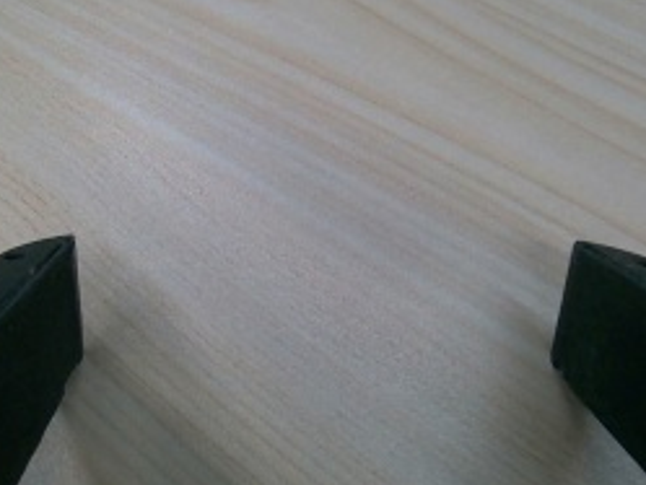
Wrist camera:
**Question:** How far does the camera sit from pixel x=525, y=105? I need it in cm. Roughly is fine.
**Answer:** The depth is 13 centimeters.

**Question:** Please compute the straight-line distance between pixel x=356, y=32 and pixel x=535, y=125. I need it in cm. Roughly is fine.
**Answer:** approx 5 centimeters

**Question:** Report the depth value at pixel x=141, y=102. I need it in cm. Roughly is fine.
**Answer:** 12 centimeters or so.

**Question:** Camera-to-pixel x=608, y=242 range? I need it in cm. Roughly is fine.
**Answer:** Its depth is about 12 centimeters.

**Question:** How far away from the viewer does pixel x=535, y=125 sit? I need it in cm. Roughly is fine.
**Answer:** It's roughly 13 centimeters from the lens.

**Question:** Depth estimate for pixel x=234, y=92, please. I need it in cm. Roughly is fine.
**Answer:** I'd estimate 13 centimeters.

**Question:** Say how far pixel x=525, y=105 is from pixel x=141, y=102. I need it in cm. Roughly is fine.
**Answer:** Best guess: 9 centimeters.

